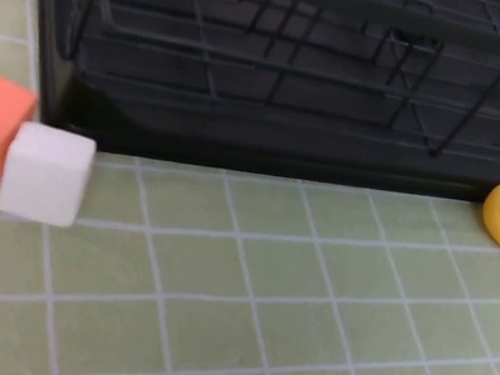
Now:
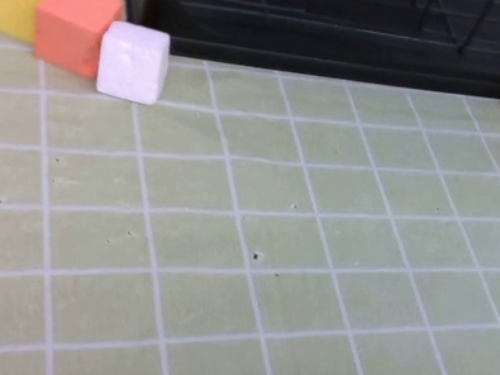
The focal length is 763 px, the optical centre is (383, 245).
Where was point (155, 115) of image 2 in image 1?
[71, 240]
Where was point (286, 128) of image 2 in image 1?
[232, 249]
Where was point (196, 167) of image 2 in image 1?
[121, 312]
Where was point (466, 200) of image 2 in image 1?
[434, 337]
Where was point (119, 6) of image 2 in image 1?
[32, 100]
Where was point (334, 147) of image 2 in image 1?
[288, 273]
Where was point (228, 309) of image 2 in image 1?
out of view
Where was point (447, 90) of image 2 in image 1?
[413, 192]
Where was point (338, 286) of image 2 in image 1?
out of view
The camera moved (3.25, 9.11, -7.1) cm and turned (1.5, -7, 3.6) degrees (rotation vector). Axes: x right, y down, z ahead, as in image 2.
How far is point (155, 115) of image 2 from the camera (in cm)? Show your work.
Match in image 1: (71, 240)
Lens distortion: small
Corrected for the turn = (71, 240) rotated by (-1.5, 7, -3.6) degrees = (176, 276)
Parallax in y = 276 - 115 = 161 px
Pixels from centre = 276 - 245 = 31 px
Depth = (focal length * move down - pixels from centre * move ahead) / parallax = (763 * 9.11 - 31 * (-7.1)) / 161 = (6950.93 - (-220.1)) / 161 = 7171.03 / 161 = 44.5 cm
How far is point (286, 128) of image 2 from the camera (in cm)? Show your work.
Match in image 1: (232, 249)
Lens distortion: small
Corrected for the turn = (232, 249) rotated by (-1.5, 7, -3.6) degrees = (328, 275)
Parallax in y = 275 - 128 = 147 px
Pixels from centre = 275 - 245 = 30 px
Depth = (focal length * move down - pixels from centre * move ahead) / parallax = (763 * 9.11 - 30 * (-7.1)) / 147 = (6950.93 - (-213)) / 147 = 7163.93 / 147 = 48.7 cm
